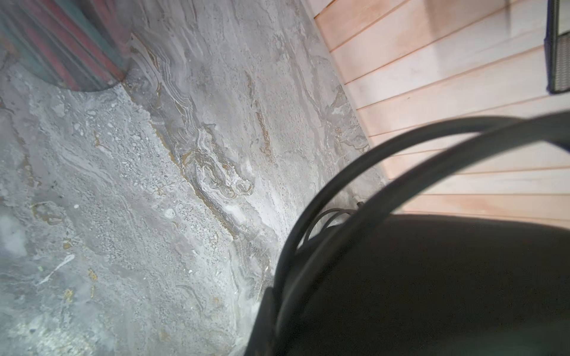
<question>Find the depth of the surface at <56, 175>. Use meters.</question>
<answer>about 0.18 metres</answer>
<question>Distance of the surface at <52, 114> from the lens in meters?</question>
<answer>about 0.17 metres</answer>
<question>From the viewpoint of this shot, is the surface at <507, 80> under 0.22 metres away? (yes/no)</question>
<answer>no</answer>
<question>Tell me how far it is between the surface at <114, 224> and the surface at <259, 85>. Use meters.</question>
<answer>about 0.24 metres</answer>
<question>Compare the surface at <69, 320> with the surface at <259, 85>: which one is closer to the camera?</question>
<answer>the surface at <69, 320></answer>
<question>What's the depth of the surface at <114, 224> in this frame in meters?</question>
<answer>about 0.20 metres</answer>
